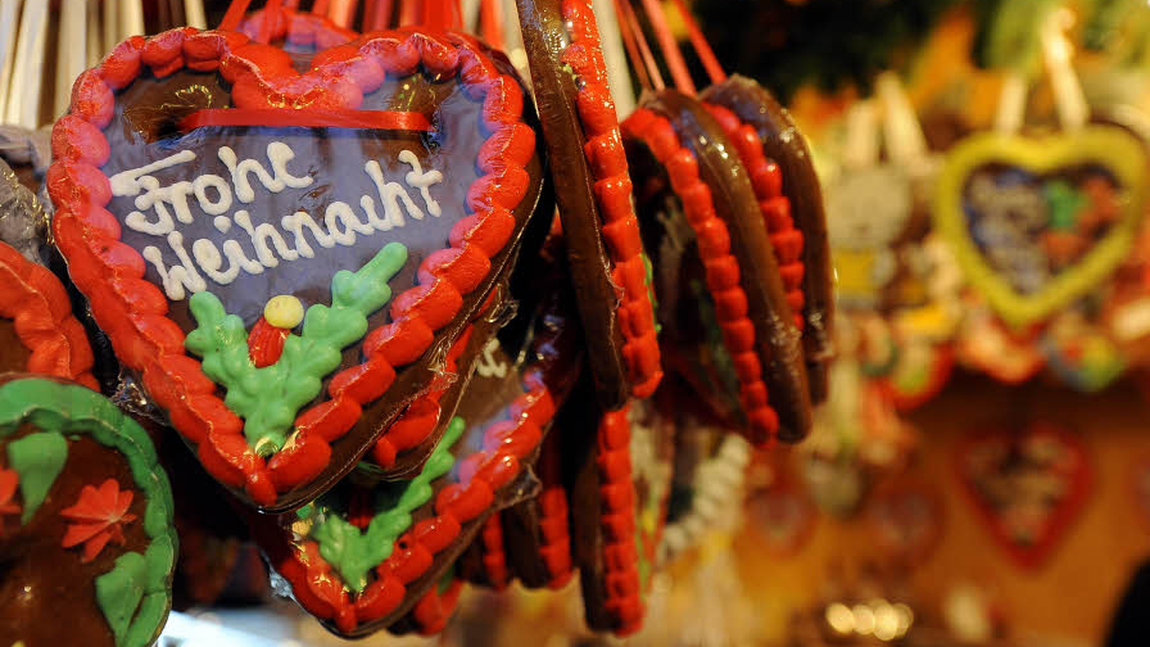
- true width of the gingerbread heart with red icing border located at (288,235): 14.1 cm.
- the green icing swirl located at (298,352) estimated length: 6.5 cm.
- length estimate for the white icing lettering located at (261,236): 9.2 cm.
